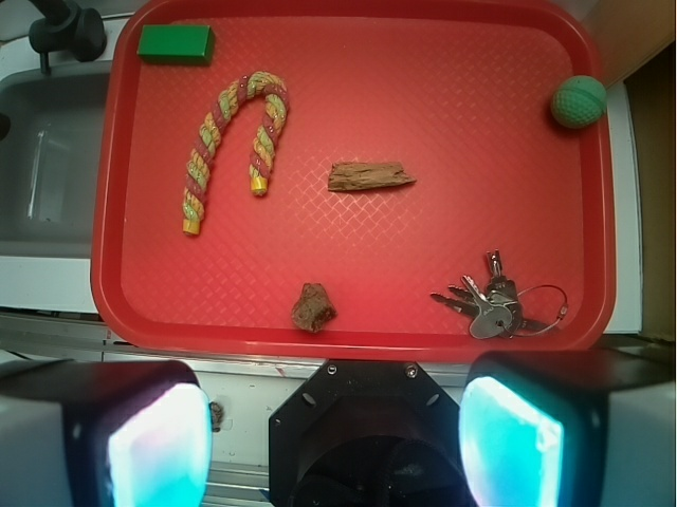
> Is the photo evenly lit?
No, bright bluish-white glows stand out near the bottom corners.
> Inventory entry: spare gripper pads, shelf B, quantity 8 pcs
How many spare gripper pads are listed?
8 pcs
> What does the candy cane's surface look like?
It has twisted, rope-like stripes in reddish and yellowish-green tones.
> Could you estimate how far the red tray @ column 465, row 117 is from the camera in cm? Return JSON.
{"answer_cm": 29.3}
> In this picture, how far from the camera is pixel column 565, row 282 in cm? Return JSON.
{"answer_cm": 27.8}
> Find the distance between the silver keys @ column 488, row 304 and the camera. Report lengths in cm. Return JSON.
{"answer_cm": 26.6}
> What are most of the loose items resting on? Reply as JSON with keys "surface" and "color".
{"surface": "tray", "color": "red"}
